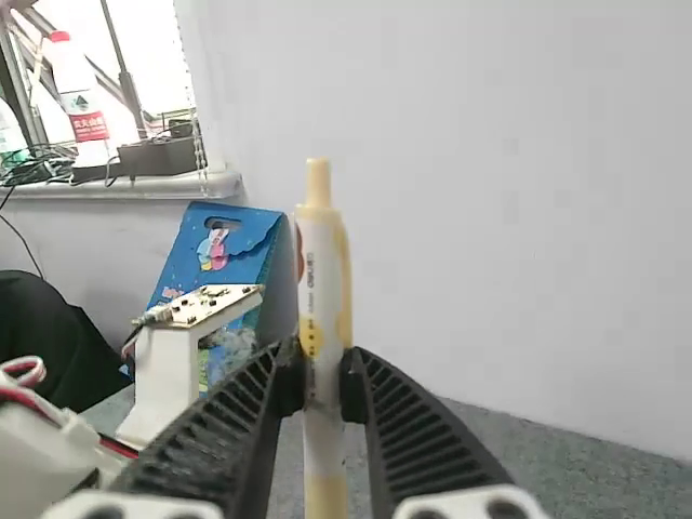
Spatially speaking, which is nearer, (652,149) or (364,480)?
(652,149)

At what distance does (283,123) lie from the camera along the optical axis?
0.596 m

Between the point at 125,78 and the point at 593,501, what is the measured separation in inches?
42.60

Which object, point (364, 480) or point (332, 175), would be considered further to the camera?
point (332, 175)

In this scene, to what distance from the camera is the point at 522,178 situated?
1.467 ft

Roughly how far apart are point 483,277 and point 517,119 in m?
0.158

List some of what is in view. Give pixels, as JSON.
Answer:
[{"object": "yellow pen", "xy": [320, 269]}]

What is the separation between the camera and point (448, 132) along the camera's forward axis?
18.75 inches

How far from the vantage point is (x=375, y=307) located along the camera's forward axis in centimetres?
59.8

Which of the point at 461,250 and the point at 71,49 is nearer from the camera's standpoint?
the point at 461,250

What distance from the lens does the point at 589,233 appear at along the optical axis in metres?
0.427

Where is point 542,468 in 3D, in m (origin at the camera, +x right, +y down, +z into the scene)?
(0.171, 0.193, 0.453)

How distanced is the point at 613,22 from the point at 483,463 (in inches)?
15.85

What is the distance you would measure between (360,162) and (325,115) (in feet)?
0.225

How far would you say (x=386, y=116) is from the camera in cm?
51.1

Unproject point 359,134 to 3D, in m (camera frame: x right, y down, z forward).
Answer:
(0.002, -0.138, 0.537)

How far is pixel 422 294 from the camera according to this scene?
1.811ft

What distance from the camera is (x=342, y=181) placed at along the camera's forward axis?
0.570 meters
